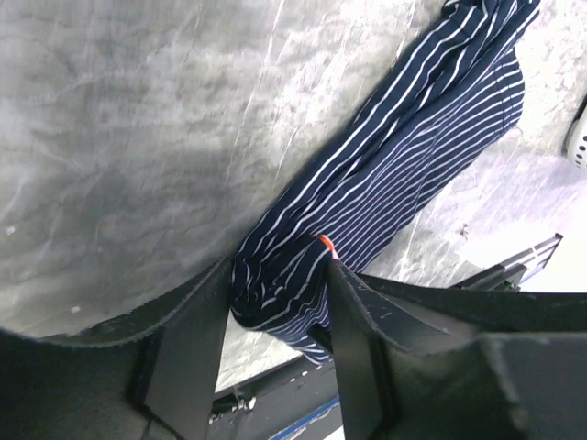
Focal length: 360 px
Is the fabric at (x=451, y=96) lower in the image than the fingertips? no
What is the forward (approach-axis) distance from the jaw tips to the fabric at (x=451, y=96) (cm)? 7.4
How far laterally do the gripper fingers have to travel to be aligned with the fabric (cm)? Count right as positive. 8.1
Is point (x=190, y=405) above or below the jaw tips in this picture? below
